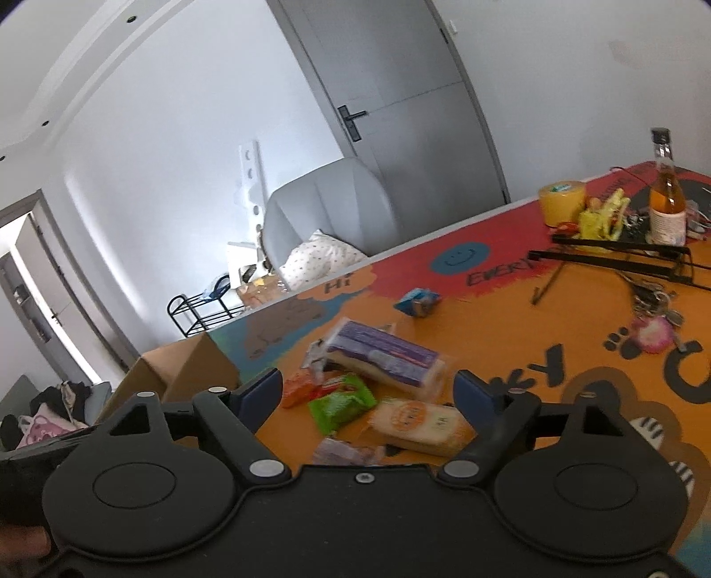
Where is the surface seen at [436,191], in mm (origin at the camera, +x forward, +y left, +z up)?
(2002, -446, 636)

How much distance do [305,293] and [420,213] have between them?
1.598m

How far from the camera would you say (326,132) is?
1.840m

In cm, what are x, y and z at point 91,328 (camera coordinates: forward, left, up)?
(230.1, 256.6, -33.5)

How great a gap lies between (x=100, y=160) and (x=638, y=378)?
120.79 inches

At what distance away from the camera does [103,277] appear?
2.329 meters

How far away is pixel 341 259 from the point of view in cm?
111.8

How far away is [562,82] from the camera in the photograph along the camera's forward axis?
768mm

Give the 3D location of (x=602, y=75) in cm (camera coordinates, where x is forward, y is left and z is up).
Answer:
(55.6, -62.1, 56.9)

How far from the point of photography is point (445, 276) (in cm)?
46.6

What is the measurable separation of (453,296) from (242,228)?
2011 mm

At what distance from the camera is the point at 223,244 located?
2.191m

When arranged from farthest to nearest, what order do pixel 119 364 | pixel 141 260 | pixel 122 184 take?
pixel 119 364, pixel 141 260, pixel 122 184

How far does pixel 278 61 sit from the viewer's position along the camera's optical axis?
160.9cm

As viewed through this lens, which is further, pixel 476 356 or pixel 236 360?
pixel 236 360

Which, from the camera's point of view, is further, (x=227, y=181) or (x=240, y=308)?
(x=240, y=308)

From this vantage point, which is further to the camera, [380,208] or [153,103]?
[153,103]

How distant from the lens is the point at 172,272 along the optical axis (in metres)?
2.318

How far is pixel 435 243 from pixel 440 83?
63.82 inches

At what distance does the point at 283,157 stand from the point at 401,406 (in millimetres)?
1970

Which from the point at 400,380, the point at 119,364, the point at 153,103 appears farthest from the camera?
the point at 119,364

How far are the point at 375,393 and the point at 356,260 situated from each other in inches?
32.60

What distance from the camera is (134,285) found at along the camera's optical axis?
7.833 ft
